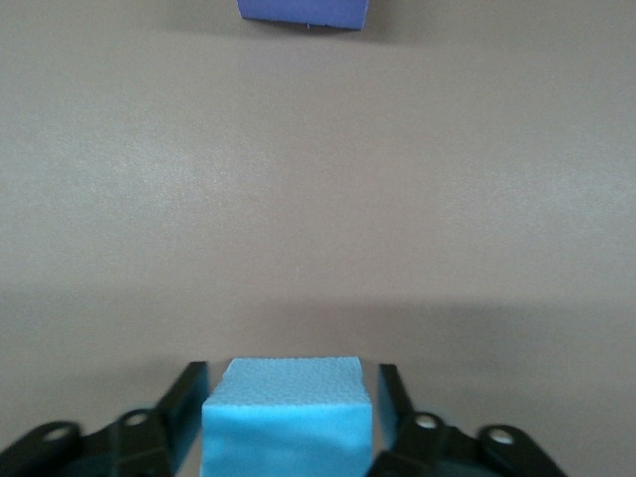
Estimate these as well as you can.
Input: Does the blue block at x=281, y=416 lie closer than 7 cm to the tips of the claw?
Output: Yes
